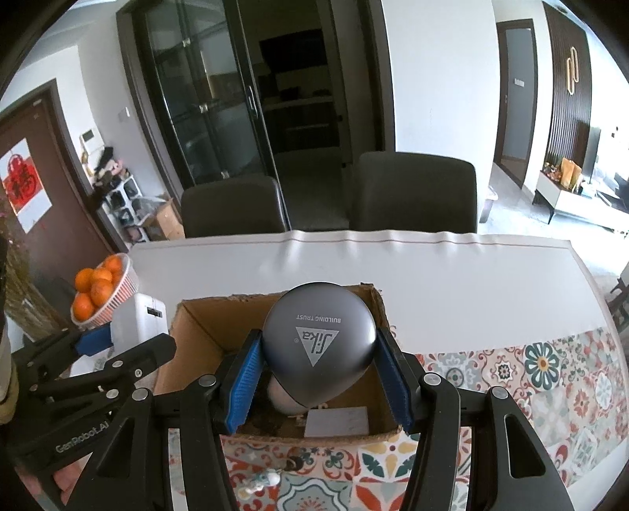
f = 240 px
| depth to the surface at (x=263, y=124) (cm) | 121.5 |
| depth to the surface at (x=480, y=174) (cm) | 111.6 |
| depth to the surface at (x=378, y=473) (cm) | 21.9 |
